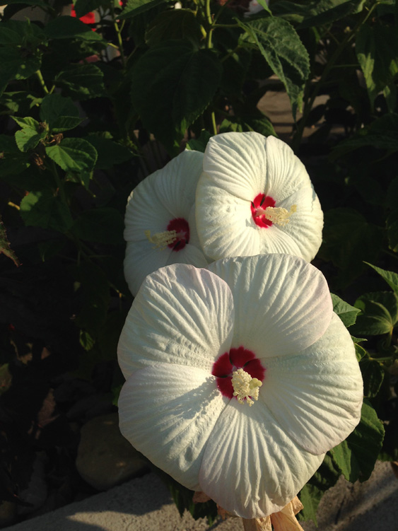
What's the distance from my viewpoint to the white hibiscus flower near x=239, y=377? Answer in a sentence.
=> The range from the camera to the white hibiscus flower near x=239, y=377 is 26.8 in.
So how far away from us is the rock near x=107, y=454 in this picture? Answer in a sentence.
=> The estimated depth of the rock near x=107, y=454 from the camera is 44.7 in.
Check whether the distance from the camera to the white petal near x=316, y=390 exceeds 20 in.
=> Yes
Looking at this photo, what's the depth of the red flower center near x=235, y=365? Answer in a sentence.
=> The red flower center near x=235, y=365 appears at a camera distance of 28.7 in.
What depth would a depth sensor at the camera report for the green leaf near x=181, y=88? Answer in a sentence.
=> The camera depth at the green leaf near x=181, y=88 is 37.1 in.
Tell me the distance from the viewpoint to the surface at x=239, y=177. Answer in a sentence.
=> From where the picture was taken, the surface at x=239, y=177 is about 31.2 in away.
